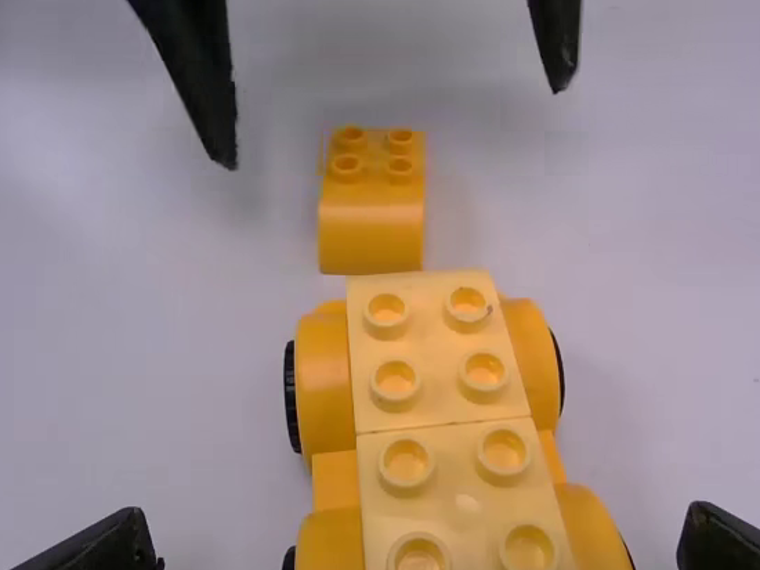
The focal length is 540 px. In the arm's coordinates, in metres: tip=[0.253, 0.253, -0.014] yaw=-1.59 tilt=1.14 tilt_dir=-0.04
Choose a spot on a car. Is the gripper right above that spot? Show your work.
Car: pixel (447, 471)
Going straight down, the gripper lands at: (417, 536)
Error right in the picture ~ 0.004 m
Error up in the picture ~ 0.007 m
Picture right, in the arm's axes = (cos(yaw), sin(yaw)) = (cos(-1.59), sin(-1.59)) = (-0.019, -1.000)
Picture up, in the arm's axes = (-sin(yaw), cos(yaw)) = (1.000, -0.019)
Move = error right * picture right + error up * picture up = 0.004 * (-0.019, -1.000) + 0.007 * (1.000, -0.019) = (0.007, -0.004) m
New position = tip + move = (0.253, 0.253) + (0.007, -0.004) = (0.260, 0.249) m
Distance to move = sqrt(0.007**2 + (-0.004)**2) = 0.008 m
Lined up (within 0.02 m)? 0.008 < 0.02, so yes
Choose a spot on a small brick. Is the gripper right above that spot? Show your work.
Small brick: pixel (372, 206)
Going straight down, the gripper lands at: (417, 536)
Error right in the picture ~ -0.013 m
Error up in the picture ~ 0.097 m
Picture right, in the arm's axes = (cos(yaw), sin(yaw)) = (cos(-1.59), sin(-1.59)) = (-0.019, -1.000)
Picture up, in the arm's axes = (-sin(yaw), cos(yaw)) = (1.000, -0.019)
Move = error right * picture right + error up * picture up = -0.013 * (-0.019, -1.000) + 0.097 * (1.000, -0.019) = (0.097, 0.011) m
New position = tip + move = (0.253, 0.253) + (0.097, 0.011) = (0.350, 0.264) m
Distance to move = sqrt(0.097**2 + 0.011**2) = 0.098 m
Lined up (within 0.02 m)? 0.098 >= 0.02, so no
